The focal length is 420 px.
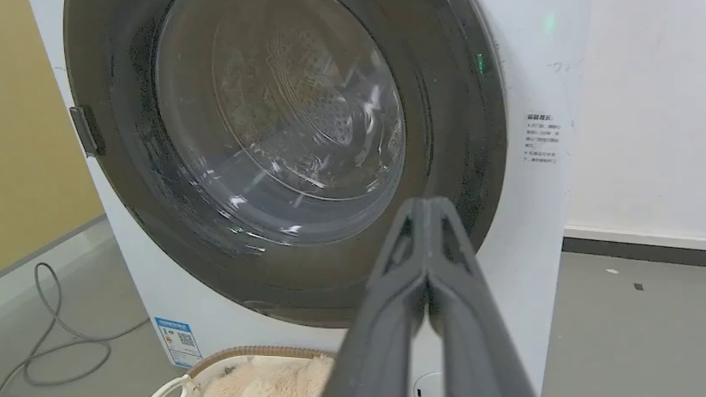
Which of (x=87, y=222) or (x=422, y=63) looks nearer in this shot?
(x=422, y=63)

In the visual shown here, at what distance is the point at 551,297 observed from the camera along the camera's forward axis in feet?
1.429

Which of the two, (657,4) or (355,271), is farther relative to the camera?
(657,4)

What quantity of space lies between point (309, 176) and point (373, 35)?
22.1cm

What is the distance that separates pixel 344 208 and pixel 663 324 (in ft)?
2.221

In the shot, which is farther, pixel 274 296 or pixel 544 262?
pixel 274 296

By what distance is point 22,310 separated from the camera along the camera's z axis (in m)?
1.068

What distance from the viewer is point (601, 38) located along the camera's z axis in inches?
27.94

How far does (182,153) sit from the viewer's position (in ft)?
1.833

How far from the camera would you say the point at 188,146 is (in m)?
0.558

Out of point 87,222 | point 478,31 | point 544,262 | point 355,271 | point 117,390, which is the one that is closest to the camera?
point 478,31

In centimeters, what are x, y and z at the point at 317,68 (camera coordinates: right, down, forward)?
(-3.8, -14.2, 46.4)

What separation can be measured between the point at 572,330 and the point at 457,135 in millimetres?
598

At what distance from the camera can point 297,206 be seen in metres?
0.563

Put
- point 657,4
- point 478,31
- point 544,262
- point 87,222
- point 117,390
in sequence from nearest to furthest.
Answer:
point 478,31, point 544,262, point 657,4, point 117,390, point 87,222

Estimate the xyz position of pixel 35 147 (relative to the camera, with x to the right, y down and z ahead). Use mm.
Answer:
(-746, -121, 1089)

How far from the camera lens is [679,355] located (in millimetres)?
661

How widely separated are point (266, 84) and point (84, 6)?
194 millimetres

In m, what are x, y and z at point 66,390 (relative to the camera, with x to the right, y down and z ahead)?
(-0.510, 0.344, 0.823)

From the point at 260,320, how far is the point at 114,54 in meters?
0.383

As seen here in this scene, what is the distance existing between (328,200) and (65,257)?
98.8cm

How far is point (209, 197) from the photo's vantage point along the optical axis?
0.569 metres

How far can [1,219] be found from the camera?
3.442 ft
